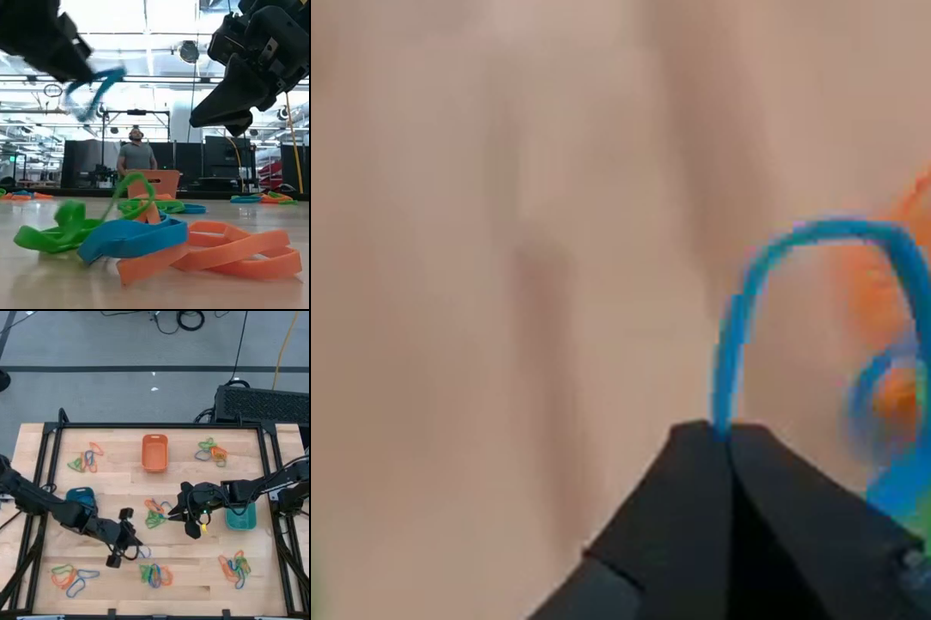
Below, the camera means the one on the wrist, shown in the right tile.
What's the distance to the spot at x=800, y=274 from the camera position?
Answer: 254 mm
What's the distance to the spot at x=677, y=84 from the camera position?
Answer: 285 mm
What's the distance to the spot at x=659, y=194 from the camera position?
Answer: 267 mm
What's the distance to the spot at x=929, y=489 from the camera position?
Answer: 225 mm
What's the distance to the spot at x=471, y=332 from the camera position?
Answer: 247 mm
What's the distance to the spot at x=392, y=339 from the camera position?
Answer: 246 mm
